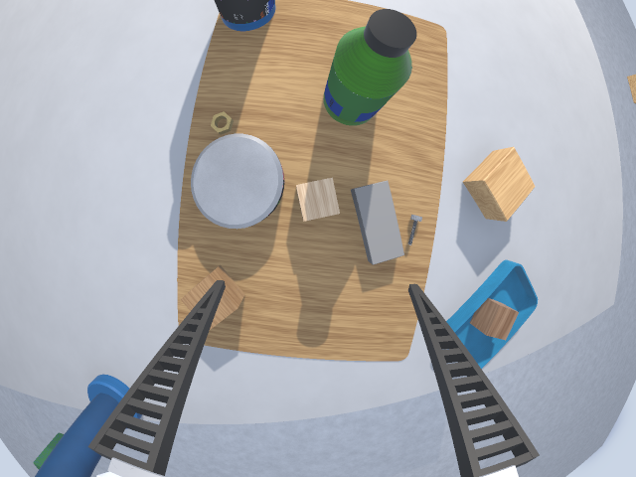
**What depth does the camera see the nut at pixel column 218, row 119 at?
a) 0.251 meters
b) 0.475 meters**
a

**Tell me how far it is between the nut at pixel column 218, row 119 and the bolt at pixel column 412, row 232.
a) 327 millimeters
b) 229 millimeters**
b

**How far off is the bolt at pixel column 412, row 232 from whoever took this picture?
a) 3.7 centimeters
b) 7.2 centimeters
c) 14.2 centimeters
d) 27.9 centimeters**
d

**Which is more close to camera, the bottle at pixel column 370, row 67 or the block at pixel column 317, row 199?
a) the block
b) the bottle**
b

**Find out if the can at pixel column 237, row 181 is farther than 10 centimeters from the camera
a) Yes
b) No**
a

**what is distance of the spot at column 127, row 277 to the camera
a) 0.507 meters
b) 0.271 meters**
b

